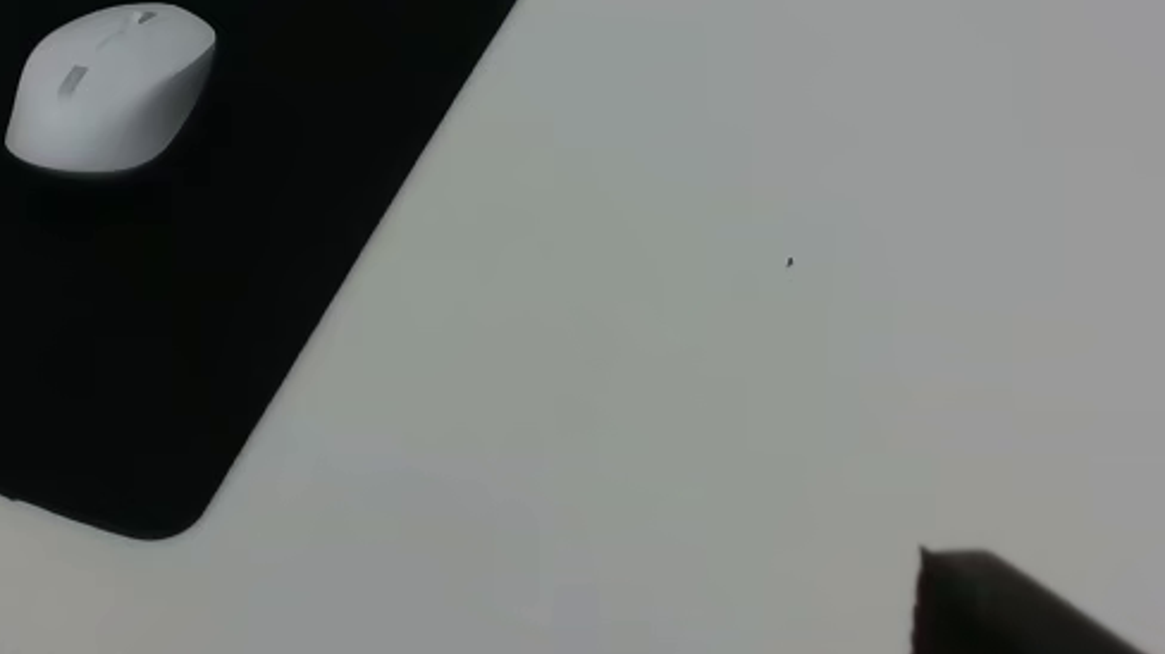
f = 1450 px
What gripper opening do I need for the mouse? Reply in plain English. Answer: The breadth of the mouse is about 6.2cm.
